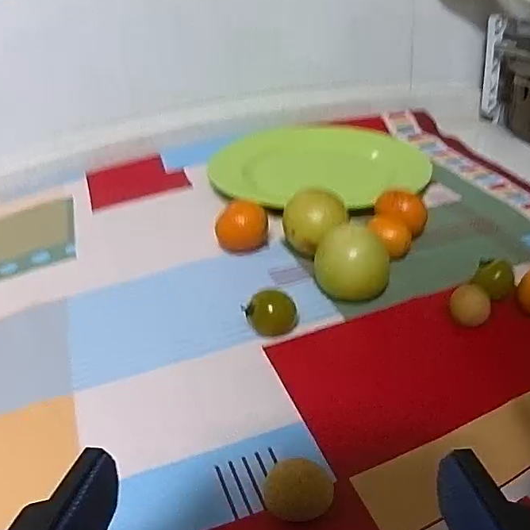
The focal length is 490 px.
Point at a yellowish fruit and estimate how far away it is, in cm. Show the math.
Location: (299, 487)
Edges: (261, 490), (334, 490)
Apparent span = 334 - 261 = 73 px
True span: about 3.0 cm
Depth = focal length * true span / apparent span = 490 * 3.0 / 73 = 20.1 cm
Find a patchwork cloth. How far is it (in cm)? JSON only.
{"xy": [170, 341], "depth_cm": 29.3}
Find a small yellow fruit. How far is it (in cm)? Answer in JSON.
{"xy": [469, 305], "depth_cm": 27.6}
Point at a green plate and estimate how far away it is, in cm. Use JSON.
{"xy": [319, 165], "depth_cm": 48.7}
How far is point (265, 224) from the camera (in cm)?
35.8
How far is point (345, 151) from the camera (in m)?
0.512
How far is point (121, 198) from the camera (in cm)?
46.4
